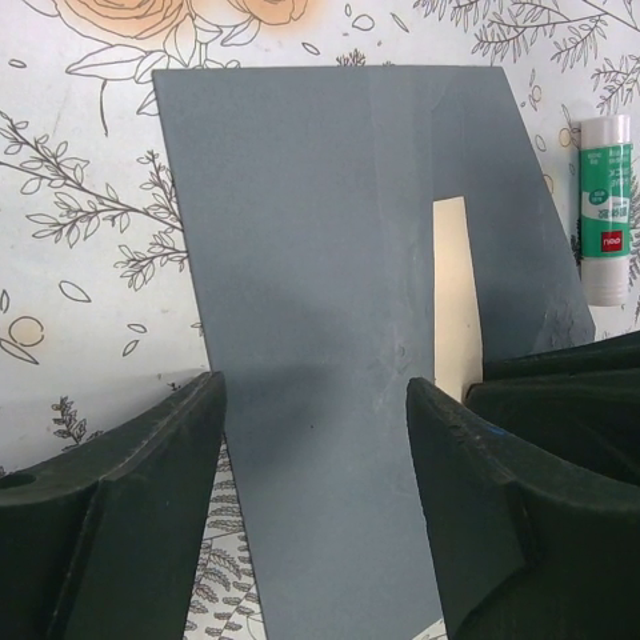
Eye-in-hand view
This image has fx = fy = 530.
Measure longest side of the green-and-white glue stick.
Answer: 3.2 inches
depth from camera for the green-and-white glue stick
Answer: 8.6 inches
